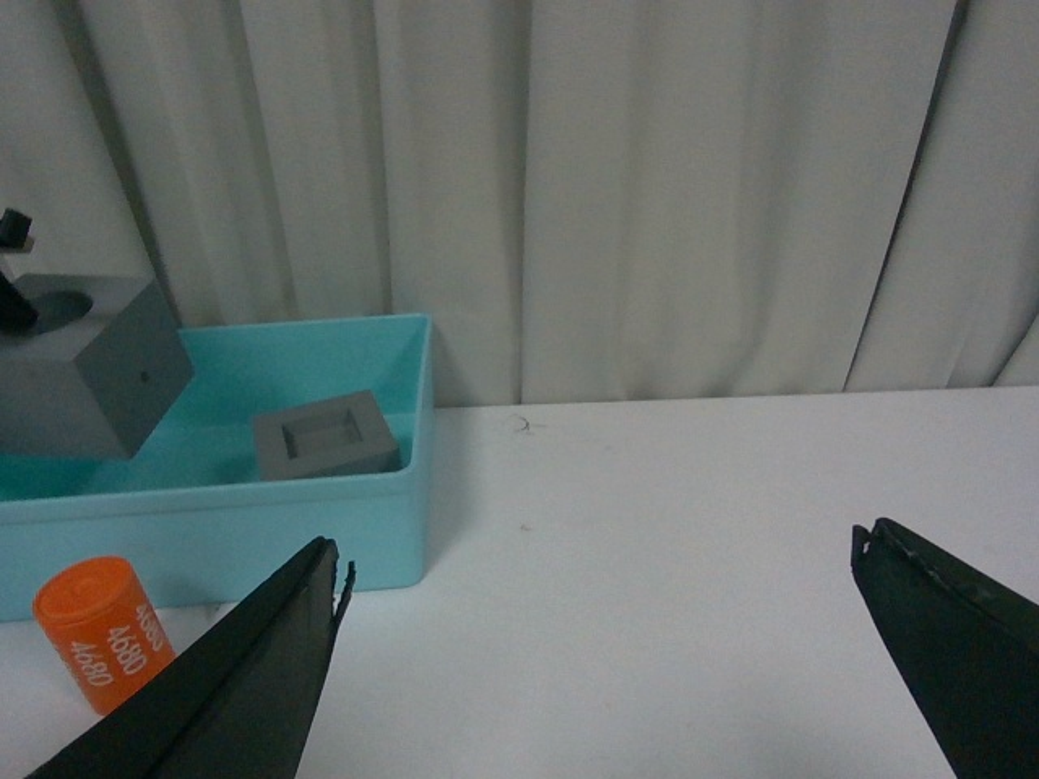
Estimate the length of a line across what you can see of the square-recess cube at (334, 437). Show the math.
True size ≈ 8.9 cm
Opposite edges: (257, 449), (389, 429)
Size in pixels = √((389 − 257)² + (449 − 429)²) = 134 px
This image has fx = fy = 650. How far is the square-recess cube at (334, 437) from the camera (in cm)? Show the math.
Depth = focal length × true size ÷ size in pixels = 650 × 8.9 ÷ 134 = 43.2 cm
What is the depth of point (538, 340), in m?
0.592
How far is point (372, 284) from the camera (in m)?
0.560
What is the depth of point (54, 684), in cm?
38.0
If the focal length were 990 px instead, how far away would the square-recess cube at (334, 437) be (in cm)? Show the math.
Depth = focal length × true size ÷ size in pixels = 990 × 8.9 ÷ 134 = 65.8 cm
